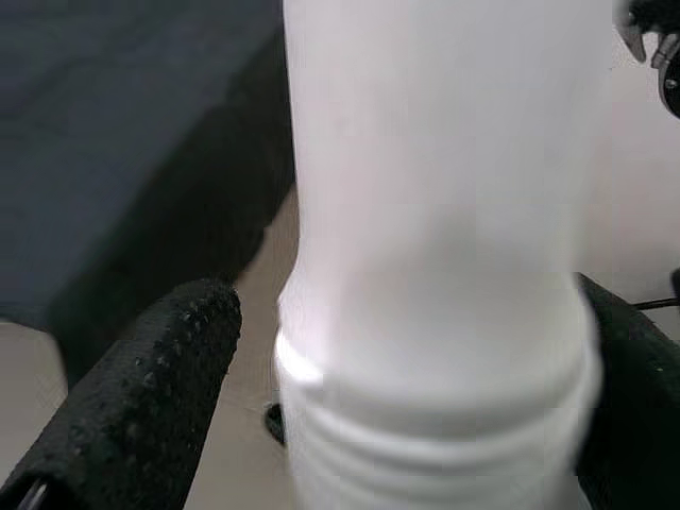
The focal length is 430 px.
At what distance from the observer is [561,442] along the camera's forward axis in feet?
0.203

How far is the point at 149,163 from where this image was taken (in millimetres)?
207

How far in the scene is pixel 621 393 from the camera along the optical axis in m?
0.060

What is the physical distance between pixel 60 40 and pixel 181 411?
25.1 cm

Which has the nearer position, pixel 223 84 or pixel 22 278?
pixel 22 278

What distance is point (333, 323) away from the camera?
0.063 metres

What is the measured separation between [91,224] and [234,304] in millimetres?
122

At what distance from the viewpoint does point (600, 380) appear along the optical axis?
63mm

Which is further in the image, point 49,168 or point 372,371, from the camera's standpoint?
point 49,168

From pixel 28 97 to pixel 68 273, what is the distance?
0.326 feet

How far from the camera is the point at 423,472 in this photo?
0.056m

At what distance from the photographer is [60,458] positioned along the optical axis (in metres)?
0.052

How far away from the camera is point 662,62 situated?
0.750ft

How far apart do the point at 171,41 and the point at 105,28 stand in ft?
0.116

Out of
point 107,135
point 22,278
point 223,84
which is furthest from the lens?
point 223,84

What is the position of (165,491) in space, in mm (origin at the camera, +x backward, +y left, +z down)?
(-62, 26, 34)

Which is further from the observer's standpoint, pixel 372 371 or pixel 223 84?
pixel 223 84

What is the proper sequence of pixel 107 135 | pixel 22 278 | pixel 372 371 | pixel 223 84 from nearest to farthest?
1. pixel 372 371
2. pixel 22 278
3. pixel 107 135
4. pixel 223 84

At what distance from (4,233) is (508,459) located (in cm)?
19.3

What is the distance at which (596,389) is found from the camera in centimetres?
6.3

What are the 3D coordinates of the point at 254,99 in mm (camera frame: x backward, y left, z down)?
(-267, 57, -96)

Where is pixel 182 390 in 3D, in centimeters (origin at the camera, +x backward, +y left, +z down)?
(-6.8, 2.6, 2.1)

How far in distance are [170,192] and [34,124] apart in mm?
66
